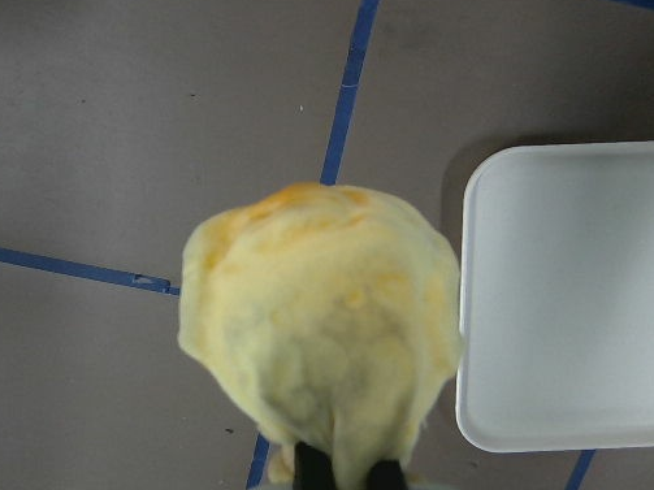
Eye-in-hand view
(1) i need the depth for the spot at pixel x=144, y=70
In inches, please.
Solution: 14.1 inches, roughly.
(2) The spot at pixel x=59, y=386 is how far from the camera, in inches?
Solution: That's 16.6 inches.
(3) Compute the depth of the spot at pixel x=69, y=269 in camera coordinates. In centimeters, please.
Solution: The spot at pixel x=69, y=269 sits about 39.4 centimeters away.
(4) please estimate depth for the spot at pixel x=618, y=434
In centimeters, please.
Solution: Approximately 44.6 centimeters.
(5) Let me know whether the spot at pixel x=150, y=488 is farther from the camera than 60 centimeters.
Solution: No.
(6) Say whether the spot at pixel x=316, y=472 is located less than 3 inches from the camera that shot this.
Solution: No.
